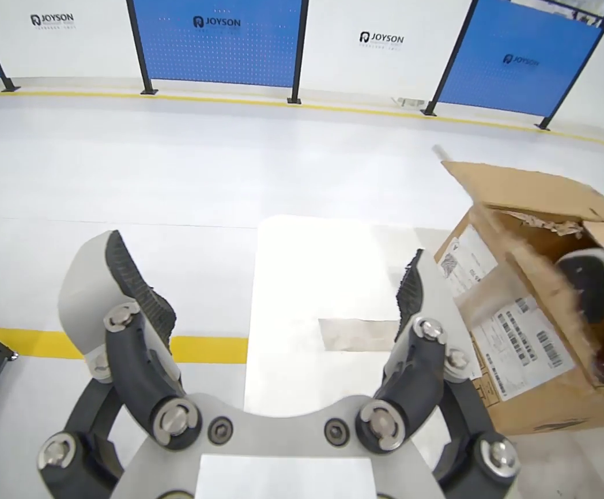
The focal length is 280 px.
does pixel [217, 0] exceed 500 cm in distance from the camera No
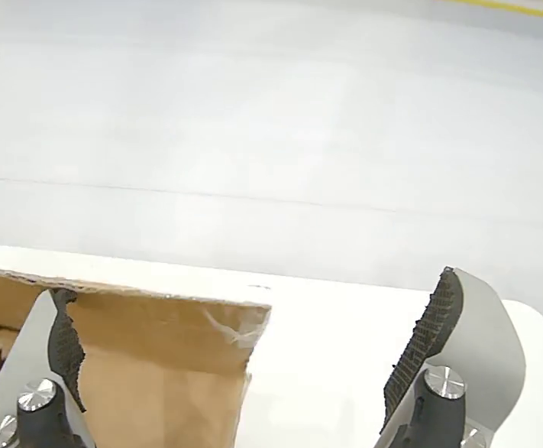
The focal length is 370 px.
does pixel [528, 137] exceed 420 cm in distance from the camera No
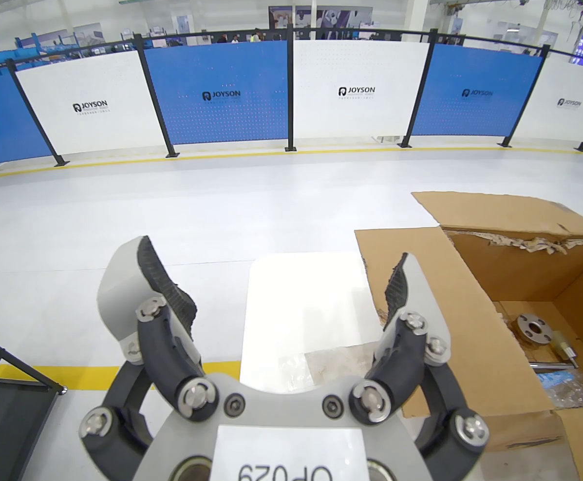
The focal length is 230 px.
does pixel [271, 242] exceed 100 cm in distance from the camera Yes
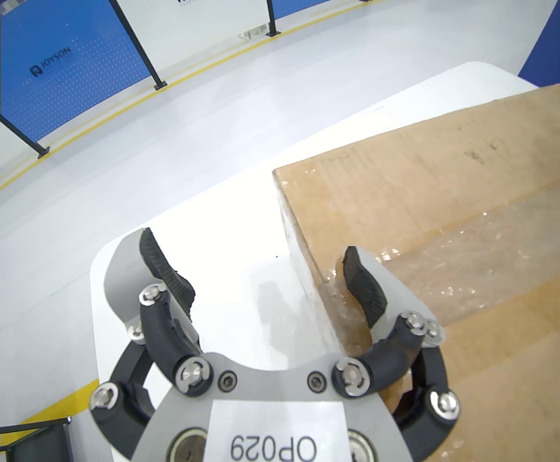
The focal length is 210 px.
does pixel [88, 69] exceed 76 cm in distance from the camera Yes
